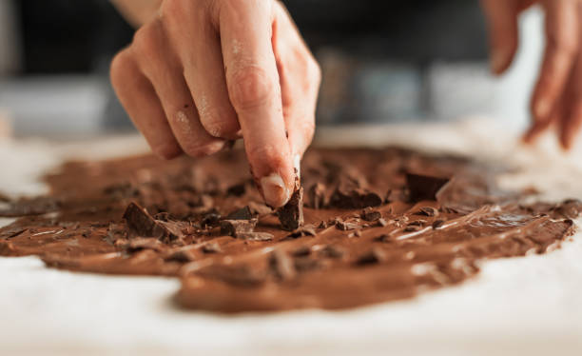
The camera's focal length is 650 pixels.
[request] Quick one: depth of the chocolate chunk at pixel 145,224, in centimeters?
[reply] 27.9 cm.
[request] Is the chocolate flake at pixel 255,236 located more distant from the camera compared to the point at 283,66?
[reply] No.
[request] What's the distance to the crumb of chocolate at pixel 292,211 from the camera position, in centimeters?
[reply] 28.3 cm.
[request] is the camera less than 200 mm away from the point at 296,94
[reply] No.
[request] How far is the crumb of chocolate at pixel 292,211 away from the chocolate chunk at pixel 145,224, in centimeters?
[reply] 6.3 cm.
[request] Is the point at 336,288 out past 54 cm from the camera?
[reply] No.
